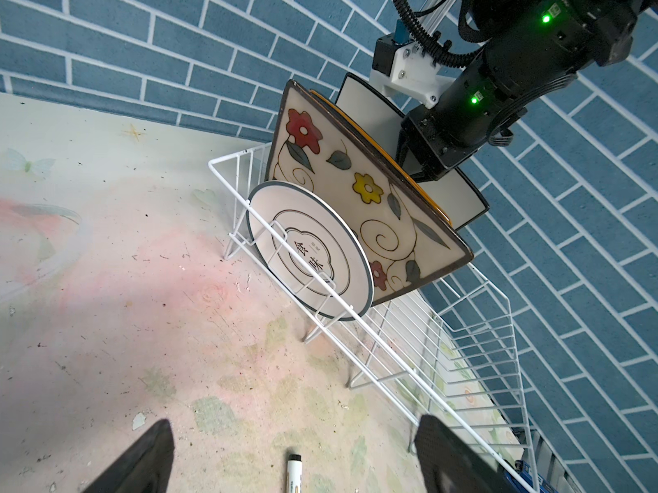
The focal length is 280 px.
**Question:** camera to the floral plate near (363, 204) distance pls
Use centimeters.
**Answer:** 29.2

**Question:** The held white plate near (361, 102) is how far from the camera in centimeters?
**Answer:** 31.8

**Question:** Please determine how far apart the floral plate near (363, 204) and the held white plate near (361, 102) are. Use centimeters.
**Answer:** 10.9

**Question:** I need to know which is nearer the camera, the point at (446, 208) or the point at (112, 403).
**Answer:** point at (112, 403)

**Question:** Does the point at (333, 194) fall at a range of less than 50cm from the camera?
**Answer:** Yes.

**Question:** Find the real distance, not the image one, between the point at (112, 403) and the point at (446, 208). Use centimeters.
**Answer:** 36.8

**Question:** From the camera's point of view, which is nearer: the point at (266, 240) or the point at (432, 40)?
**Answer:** point at (432, 40)

